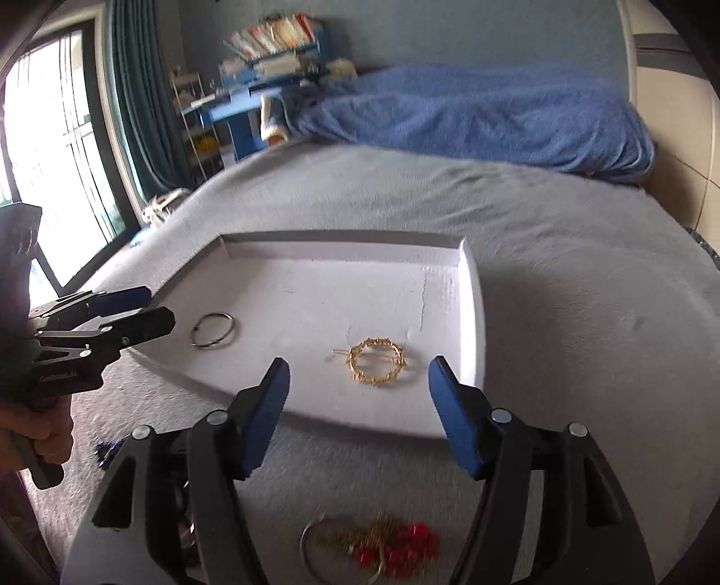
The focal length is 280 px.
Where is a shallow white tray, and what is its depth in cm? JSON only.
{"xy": [303, 295], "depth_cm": 26.2}
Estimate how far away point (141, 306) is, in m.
0.188
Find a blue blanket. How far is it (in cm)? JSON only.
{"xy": [561, 119], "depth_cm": 52.3}
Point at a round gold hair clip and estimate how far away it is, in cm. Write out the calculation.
Pixel: (398, 362)
Edge pixels: (349, 367), (403, 355)
Size in the image = √((403 - 349)² + (367 - 355)²) = 55 px
Real size ≈ 3.8 cm
Depth = focal length · real size / size in the image = 280 · 3.8 / 55 = 19.3 cm
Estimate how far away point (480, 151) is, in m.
0.678
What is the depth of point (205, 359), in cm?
21.2
